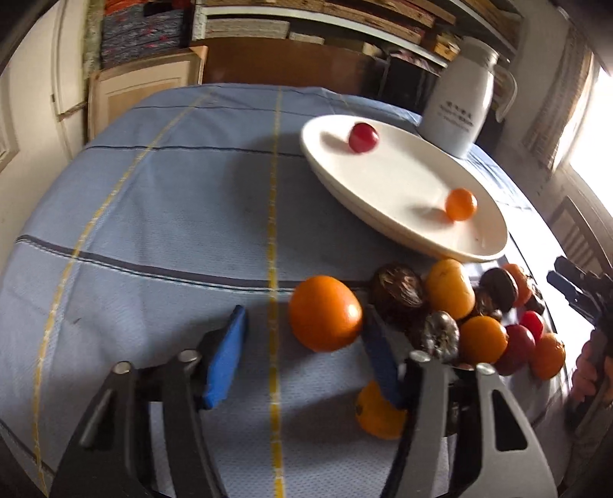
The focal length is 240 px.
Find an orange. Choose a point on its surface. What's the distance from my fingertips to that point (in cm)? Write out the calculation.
Where the fingertips would meet: at (302, 313), depth ≈ 13.1 cm
Orange: at (324, 310), depth ≈ 10.3 cm
Forward = object depth - fingertip depth = 10.3 - 13.1 = -2.8 cm
Right of the fingertips ≈ 1.0 cm
Down from the fingertips ≈ -0.9 cm
Straight-line distance = √(forward² + right² + down²) = √((-2.8)² + 1.0² + (-0.9)²) = 3.1 cm
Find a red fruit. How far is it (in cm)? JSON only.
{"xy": [363, 135], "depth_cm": 24.7}
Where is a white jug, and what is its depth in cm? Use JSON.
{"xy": [460, 99], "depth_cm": 33.1}
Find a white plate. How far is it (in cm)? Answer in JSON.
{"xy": [397, 187], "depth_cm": 24.0}
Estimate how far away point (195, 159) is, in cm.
21.8
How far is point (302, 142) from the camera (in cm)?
19.2
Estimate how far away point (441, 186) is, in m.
0.273
